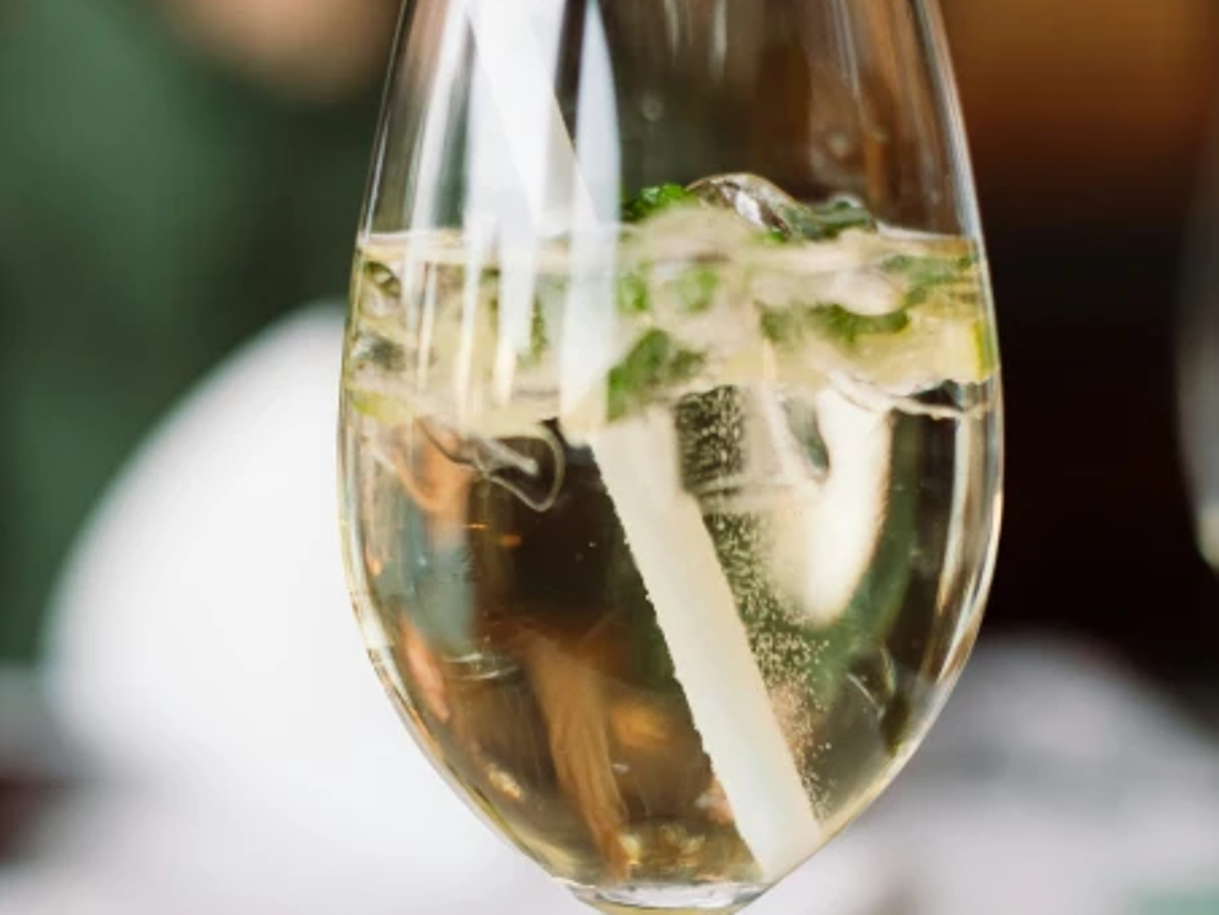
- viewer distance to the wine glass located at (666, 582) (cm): 47.2
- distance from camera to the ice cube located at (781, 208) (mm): 472
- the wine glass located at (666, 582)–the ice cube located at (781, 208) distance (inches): 1.9
